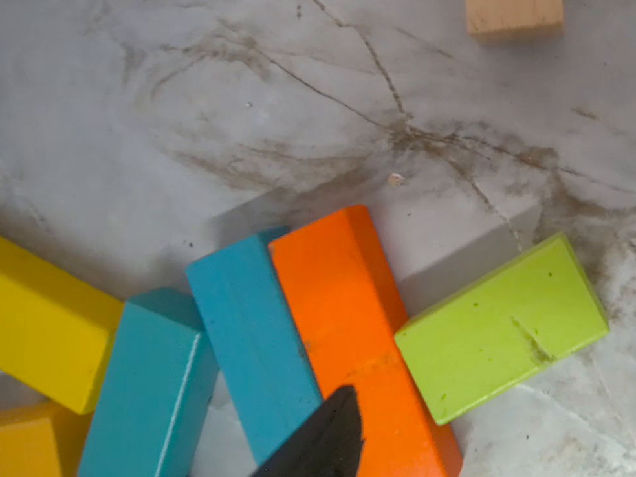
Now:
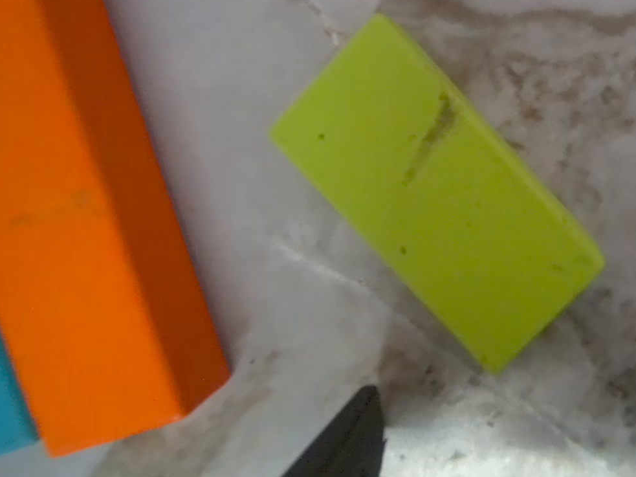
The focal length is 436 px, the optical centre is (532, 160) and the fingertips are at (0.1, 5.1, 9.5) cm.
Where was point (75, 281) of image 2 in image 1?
[384, 410]
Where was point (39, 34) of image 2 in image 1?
[359, 263]
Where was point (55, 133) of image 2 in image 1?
[370, 320]
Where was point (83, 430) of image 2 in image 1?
out of view
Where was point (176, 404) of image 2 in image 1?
out of view
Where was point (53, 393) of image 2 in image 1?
out of view
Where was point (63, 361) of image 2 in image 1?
[378, 461]
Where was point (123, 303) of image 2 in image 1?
[413, 422]
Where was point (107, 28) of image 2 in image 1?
[379, 244]
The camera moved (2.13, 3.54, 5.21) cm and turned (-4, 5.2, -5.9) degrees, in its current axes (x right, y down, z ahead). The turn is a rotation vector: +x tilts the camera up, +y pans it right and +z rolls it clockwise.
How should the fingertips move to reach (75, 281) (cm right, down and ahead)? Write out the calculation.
Same point in image 1: (384, 410)
Lens distortion: small
Corrected for the turn = (384, 410) rotated by (4, -5.2, 5.9) degrees = (321, 361)
Parallax in x = 321 − 75 = 246 px
Pixels from centre = 321 − 532 = -211 px
Depth = (focal length × move right − pixels from centre × move ahead) ÷ parallax = (436 × 2.13 − (-211) × 5.21) ÷ 246 = (928.68 − (-1099.31)) ÷ 246 = 2027.99 ÷ 246 = 8.2 cm
Right of the camera ≈ -8.6 cm
Down from the camera ≈ 2.1 cm
Offset = (right, down, depth) − fingertips = (-8.6, 2.1, 8.2) − (0.1, 5.1, 9.5) = (-8.7, -3.0, -1.3) cm
Between the fingers? no
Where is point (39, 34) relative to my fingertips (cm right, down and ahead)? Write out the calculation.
Same point in image 1: (359, 263)
Lens distortion: small
Corrected for the turn = (359, 263) rotated by (4, -5.2, 5.9) degrees = (305, 214)
Parallax in x = 305 − 39 = 266 px
Pixels from centre = 305 − 532 = -227 px
Depth = (focal length × move right − pixels from centre × move ahead) ÷ parallax = (436 × 2.13 − (-227) × 5.21) ÷ 266 = (928.68 − (-1182.67)) ÷ 266 = 2111.35 ÷ 266 = 7.9 cm
Right of the camera ≈ -9.0 cm
Down from the camera ≈ -2.1 cm
Offset = (right, down, depth) − fingertips = (-9.0, -2.1, 7.9) − (0.1, 5.1, 9.5) = (-9.1, -7.2, -1.6) cm
Between the fingers? no
